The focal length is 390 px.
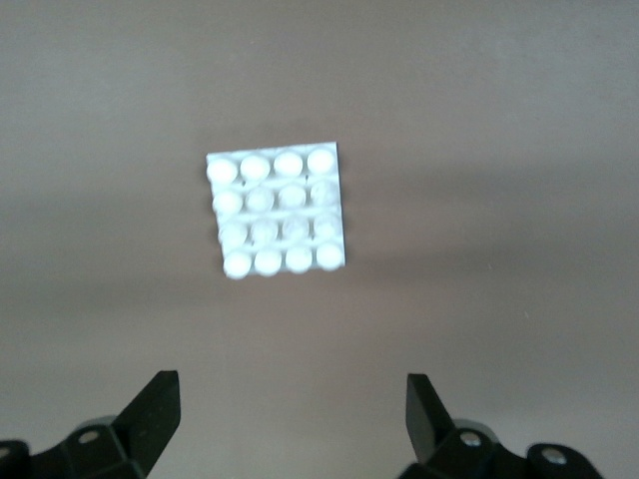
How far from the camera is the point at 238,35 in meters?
0.35

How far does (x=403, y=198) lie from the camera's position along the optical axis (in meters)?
0.40

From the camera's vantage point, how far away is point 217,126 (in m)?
0.37

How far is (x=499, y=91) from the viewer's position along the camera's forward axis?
371 millimetres

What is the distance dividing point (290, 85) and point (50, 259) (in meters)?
0.31

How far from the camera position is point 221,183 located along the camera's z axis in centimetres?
37.3

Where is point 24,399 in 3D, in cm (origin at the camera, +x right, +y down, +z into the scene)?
(-35.4, 18.9, 45.5)

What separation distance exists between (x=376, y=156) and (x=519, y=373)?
0.32 metres

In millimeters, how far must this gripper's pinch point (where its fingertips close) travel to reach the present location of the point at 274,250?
246

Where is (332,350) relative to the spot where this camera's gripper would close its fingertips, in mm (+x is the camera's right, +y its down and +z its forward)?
(24, 68, 286)

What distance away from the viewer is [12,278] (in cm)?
41.0

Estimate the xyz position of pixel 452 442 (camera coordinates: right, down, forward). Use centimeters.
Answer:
(3.5, 5.5, 10.4)

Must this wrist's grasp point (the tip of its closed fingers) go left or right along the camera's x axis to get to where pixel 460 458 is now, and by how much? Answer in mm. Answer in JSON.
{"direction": "right", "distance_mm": 46}

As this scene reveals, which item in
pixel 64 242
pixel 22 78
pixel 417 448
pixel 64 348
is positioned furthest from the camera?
pixel 64 348

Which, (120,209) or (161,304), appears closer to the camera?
(120,209)

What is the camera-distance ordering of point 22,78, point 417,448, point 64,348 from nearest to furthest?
point 417,448
point 22,78
point 64,348

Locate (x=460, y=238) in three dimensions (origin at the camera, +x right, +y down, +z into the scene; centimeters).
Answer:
(14.9, -0.3, 41.4)

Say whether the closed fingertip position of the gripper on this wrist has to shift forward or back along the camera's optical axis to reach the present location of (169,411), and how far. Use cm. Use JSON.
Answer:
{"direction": "back", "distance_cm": 2.3}

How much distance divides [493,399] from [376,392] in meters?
0.15

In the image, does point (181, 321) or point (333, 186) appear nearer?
point (333, 186)

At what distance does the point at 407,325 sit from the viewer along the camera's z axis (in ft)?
1.46

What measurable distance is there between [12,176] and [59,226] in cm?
6.2

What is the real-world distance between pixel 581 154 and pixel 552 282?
0.468 ft

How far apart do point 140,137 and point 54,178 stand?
0.322 feet

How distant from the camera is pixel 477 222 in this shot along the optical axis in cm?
40.9

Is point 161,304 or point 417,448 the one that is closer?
point 417,448

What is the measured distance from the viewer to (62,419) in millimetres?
465
